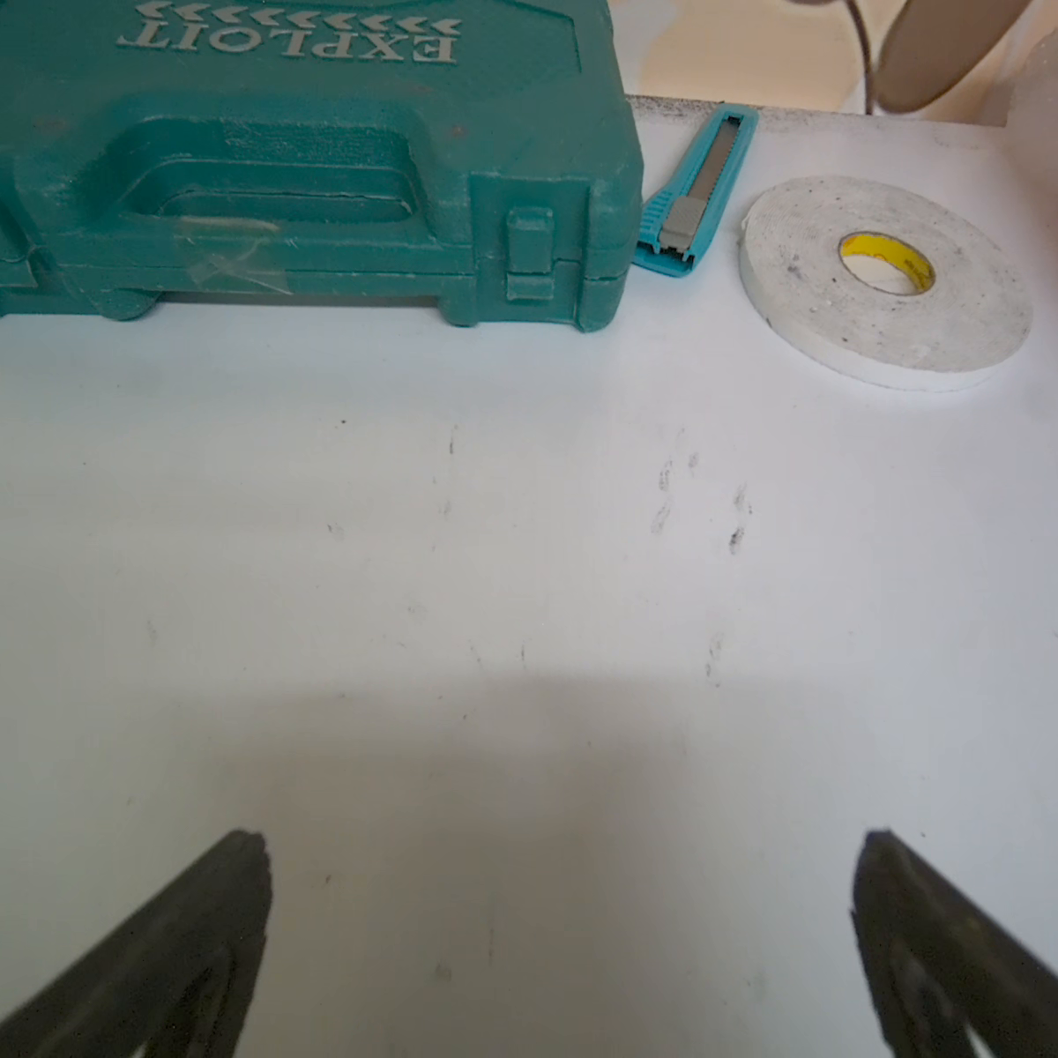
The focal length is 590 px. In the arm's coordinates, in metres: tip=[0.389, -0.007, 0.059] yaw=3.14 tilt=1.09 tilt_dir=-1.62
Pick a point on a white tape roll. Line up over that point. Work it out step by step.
White tape roll: at (885, 280)
Going straight down, the gripper lands at: (541, 892)
Offset right in the picture ≈ 0.151 m
Offset up in the picture ≈ 0.222 m
Picture right, in the arm's axes = (cos(yaw), sin(yaw)) = (cos(3.14), sin(3.14)) = (-1.000, 0.002)
Picture up, in the arm's axes = (-sin(yaw), cos(yaw)) = (-0.002, -1.000)
Move = offset right × picture right + offset up × picture up = 0.151 × (-1.000, 0.002) + 0.222 × (-0.002, -1.000) = (-0.151, -0.222) m
Target = tip + move = (0.389, -0.007) + (-0.151, -0.222) = (0.238, -0.229) m
Length of the move = √((-0.151)² + (-0.222)²) = 0.268 m
Lined up already (within 0.02 m)? 0.268 ≥ 0.02, so no
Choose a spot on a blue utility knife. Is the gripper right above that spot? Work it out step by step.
Blue utility knife: at (697, 191)
Going straight down, the gripper lands at: (541, 892)
Offset right in the picture ≈ 0.066 m
Offset up in the picture ≈ 0.256 m
Picture right, in the arm's axes = (cos(yaw), sin(yaw)) = (cos(3.14), sin(3.14)) = (-1.000, 0.002)
Picture up, in the arm's axes = (-sin(yaw), cos(yaw)) = (-0.002, -1.000)
Move = offset right × picture right + offset up × picture up = 0.066 × (-1.000, 0.002) + 0.256 × (-0.002, -1.000) = (-0.067, -0.256) m
Target = tip + move = (0.389, -0.007) + (-0.067, -0.256) = (0.322, -0.263) m
Length of the move = √((-0.067)² + (-0.256)²) = 0.265 m
Lined up (within 0.02 m)? 0.265 ≥ 0.02, so no
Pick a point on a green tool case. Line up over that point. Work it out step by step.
Green tool case: at (229, 184)
Going straight down, the gripper lands at: (541, 892)
Offset right in the picture ≈ -0.117 m
Offset up in the picture ≈ 0.200 m
Picture right, in the arm's axes = (cos(yaw), sin(yaw)) = (cos(3.14), sin(3.14)) = (-1.000, 0.002)
Picture up, in the arm's axes = (-sin(yaw), cos(yaw)) = (-0.002, -1.000)
Move = offset right × picture right + offset up × picture up = -0.117 × (-1.000, 0.002) + 0.200 × (-0.002, -1.000) = (0.117, -0.200) m
Target = tip + move = (0.389, -0.007) + (0.117, -0.200) = (0.506, -0.207) m
Length of the move = √(0.117² + (-0.200)²) = 0.232 m
Lined up already (within 0.02 m)? 0.232 ≥ 0.02, so no
